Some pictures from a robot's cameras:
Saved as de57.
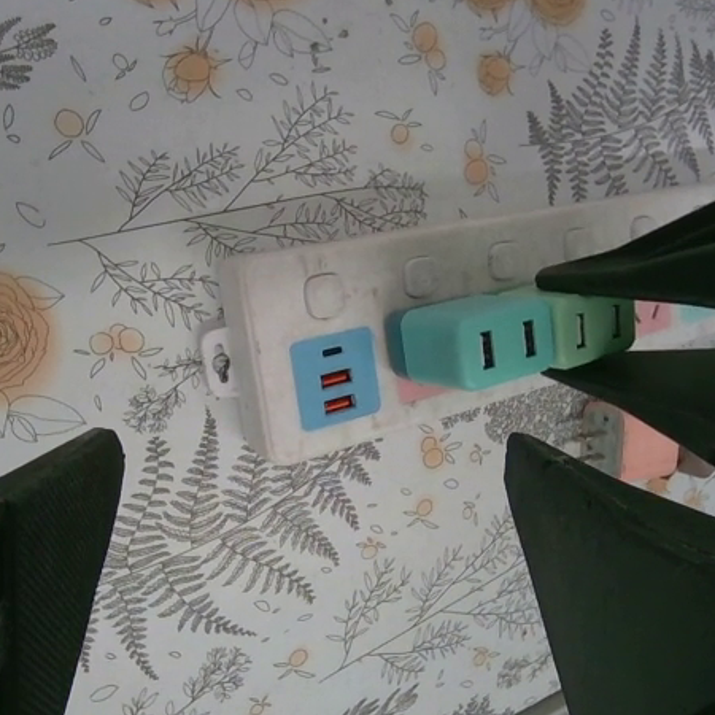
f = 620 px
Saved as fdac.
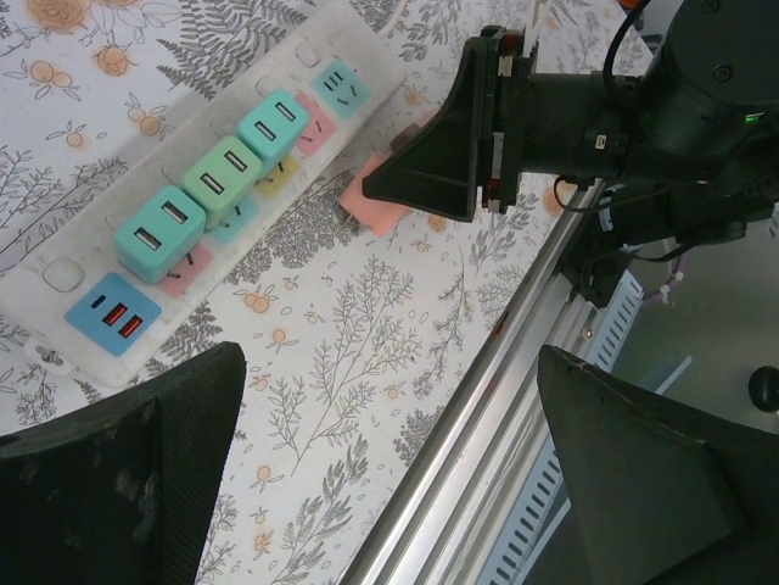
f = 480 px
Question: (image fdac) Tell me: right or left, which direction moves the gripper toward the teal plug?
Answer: left

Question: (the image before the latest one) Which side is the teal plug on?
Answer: right

